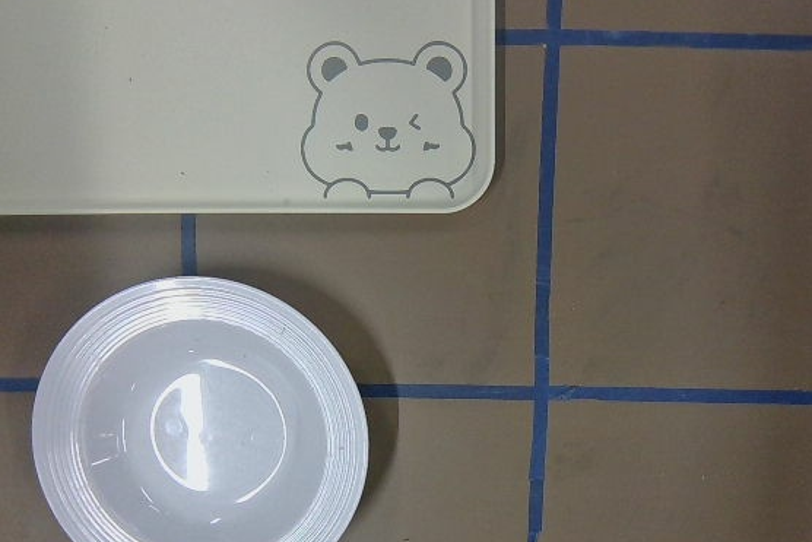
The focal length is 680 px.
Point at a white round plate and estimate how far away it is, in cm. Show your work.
Pixel: (199, 422)
Endpoints: (32, 440), (367, 440)
Span in pixels = 367 - 32 = 335 px
Actual span ≈ 22.2 cm
Distance = focal length × actual span / span in pixels = 680 × 22.2 / 335 = 45.1 cm
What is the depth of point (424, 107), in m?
0.451
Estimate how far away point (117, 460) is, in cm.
46.6
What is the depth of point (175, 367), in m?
0.462
